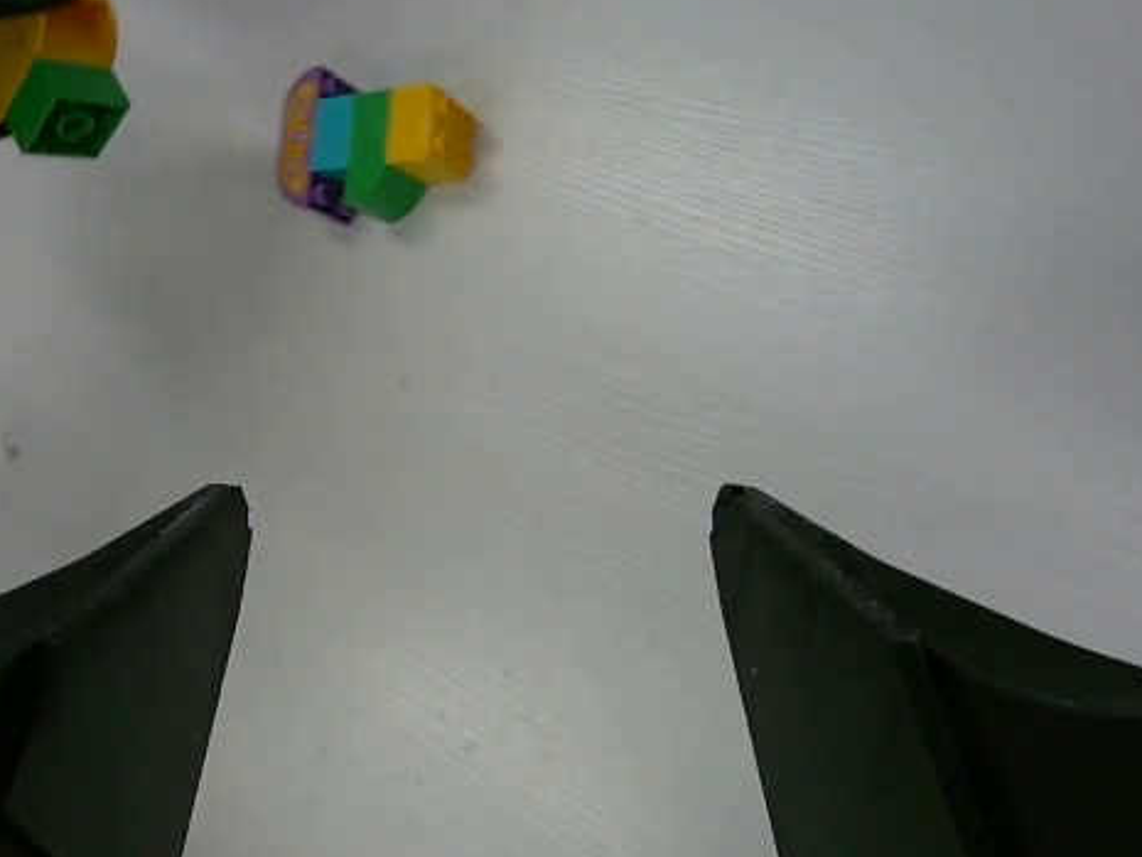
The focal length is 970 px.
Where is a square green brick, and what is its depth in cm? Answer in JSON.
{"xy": [67, 114], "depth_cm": 34.8}
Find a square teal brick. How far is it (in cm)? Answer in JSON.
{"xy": [332, 114], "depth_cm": 40.4}
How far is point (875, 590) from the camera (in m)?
0.097
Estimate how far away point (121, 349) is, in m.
0.488
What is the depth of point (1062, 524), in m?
0.288
